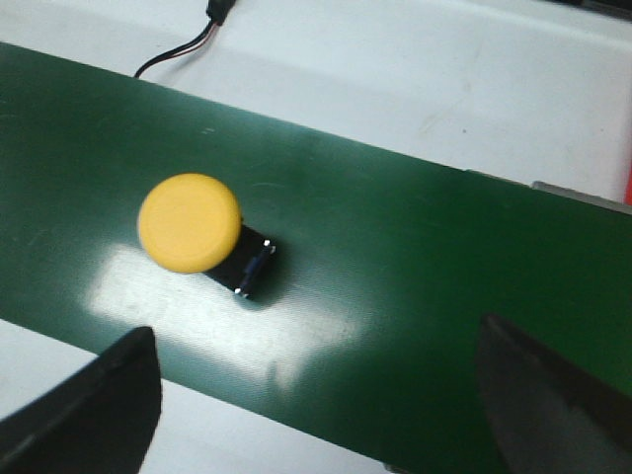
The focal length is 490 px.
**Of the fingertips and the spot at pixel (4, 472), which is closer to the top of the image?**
the fingertips

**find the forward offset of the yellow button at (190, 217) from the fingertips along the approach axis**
roughly 6.3 centimeters

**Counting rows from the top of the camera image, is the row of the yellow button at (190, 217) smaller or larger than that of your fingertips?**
smaller

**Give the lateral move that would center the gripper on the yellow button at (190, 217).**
left by 4.7 centimeters

